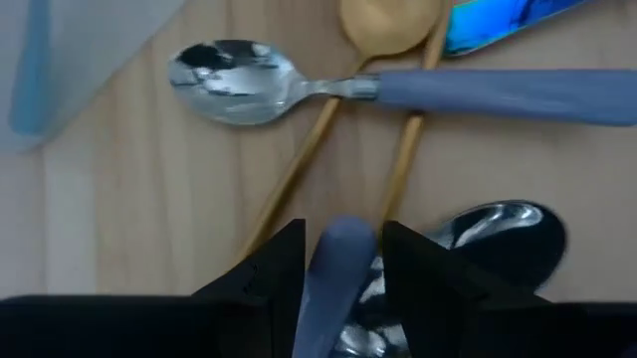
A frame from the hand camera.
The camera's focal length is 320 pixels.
Supposing the image were spun a quarter turn four times, would the pale blue handle at (578, 95) lie to the right or left of the silver spoon at (237, 81)?
a. right b. left
a
From this camera angle, which side of the pale blue handle at (578, 95) should you search to find the silver spoon at (237, 81): right or left?
a. right b. left
b
